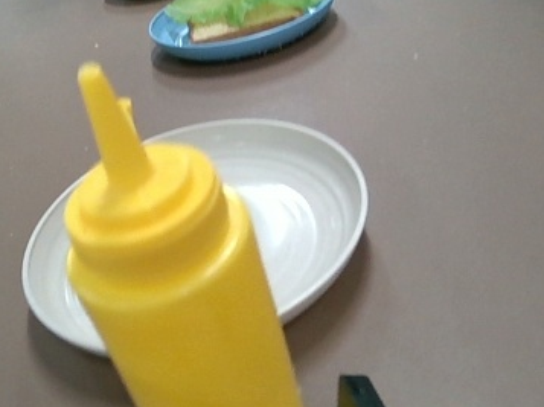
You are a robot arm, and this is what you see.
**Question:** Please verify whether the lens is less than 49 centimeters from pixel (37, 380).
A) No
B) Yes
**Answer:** B

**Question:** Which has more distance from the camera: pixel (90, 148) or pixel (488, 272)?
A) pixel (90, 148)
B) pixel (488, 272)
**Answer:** A

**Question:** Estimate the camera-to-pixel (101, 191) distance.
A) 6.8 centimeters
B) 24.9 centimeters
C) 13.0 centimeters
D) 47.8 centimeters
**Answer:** C

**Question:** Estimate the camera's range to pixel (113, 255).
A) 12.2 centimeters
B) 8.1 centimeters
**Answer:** A

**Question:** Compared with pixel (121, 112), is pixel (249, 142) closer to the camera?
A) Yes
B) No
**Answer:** B

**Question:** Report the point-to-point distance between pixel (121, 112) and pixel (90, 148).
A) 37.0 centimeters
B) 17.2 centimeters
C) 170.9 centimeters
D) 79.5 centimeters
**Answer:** A

